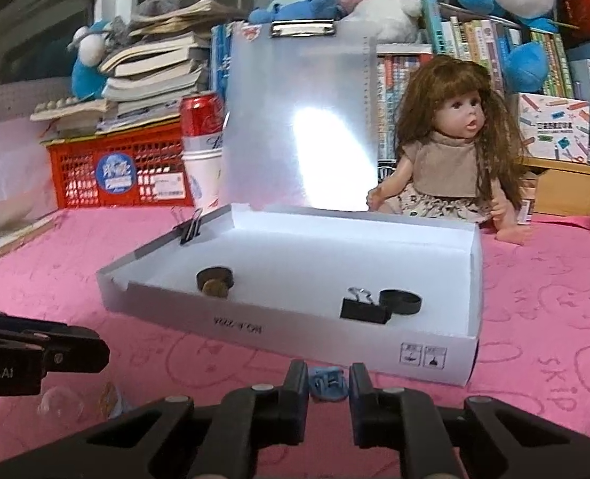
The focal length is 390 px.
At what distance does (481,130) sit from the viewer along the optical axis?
456 mm

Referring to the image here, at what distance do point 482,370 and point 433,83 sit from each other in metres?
0.348

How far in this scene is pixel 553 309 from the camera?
0.928 ft

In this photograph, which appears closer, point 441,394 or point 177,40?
point 441,394

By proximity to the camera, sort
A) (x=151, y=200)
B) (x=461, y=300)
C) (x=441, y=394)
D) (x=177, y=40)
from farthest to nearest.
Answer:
(x=151, y=200)
(x=177, y=40)
(x=461, y=300)
(x=441, y=394)

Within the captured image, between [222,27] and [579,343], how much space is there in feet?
2.061

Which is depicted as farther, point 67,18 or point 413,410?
point 67,18

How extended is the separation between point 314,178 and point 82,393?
41.9 cm

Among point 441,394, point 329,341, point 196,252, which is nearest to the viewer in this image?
point 441,394

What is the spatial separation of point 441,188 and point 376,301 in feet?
0.807

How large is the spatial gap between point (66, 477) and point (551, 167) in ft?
2.048

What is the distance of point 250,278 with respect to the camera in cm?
36.5

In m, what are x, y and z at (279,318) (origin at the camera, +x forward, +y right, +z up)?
(0.244, -0.010, -0.049)

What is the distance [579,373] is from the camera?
205mm

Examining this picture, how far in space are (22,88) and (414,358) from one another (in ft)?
2.845

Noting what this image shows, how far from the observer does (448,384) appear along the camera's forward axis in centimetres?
21.3

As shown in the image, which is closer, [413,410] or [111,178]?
[413,410]

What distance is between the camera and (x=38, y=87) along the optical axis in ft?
2.239

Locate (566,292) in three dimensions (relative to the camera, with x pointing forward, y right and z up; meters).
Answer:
(0.310, 0.254, -0.045)

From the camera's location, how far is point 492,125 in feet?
1.477

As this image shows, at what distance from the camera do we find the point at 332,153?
553mm

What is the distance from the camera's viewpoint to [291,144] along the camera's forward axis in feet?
1.851

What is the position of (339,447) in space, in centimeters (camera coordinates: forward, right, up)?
(17.8, 2.1, -10.3)
